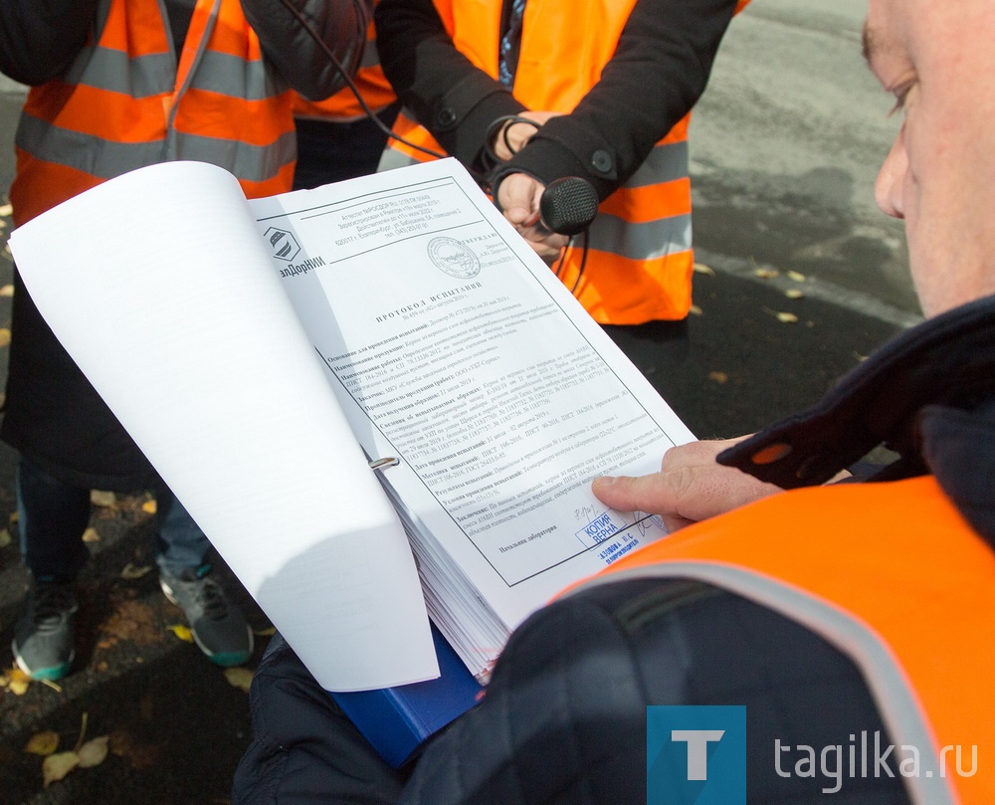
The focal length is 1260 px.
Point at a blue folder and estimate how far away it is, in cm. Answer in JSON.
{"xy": [412, 705], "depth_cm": 66.0}
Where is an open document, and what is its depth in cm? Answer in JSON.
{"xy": [349, 393], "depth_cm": 72.4}
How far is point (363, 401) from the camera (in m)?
0.724
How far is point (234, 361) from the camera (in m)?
0.660
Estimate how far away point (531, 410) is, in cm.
76.2
